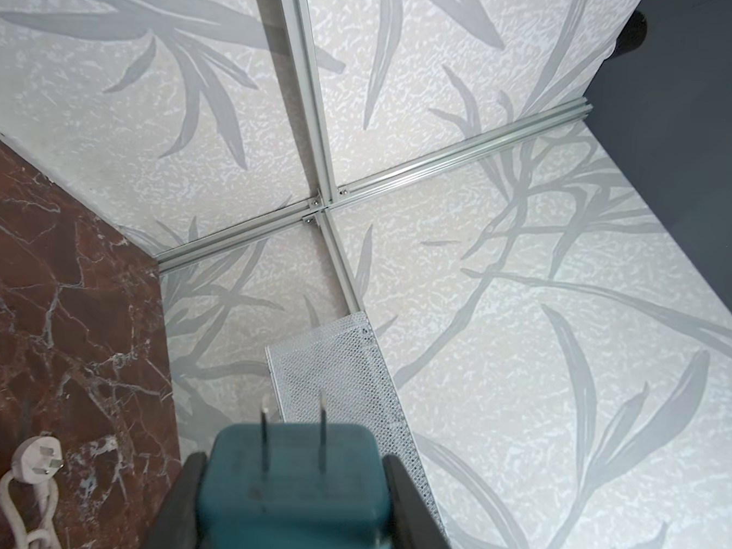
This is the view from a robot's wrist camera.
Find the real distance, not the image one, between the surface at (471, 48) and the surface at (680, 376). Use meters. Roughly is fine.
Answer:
0.59
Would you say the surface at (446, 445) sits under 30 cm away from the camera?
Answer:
no
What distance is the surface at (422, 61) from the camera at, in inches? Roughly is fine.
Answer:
23
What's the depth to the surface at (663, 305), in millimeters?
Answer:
719
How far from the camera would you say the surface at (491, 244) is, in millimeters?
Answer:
764
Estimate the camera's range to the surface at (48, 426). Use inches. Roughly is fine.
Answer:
13
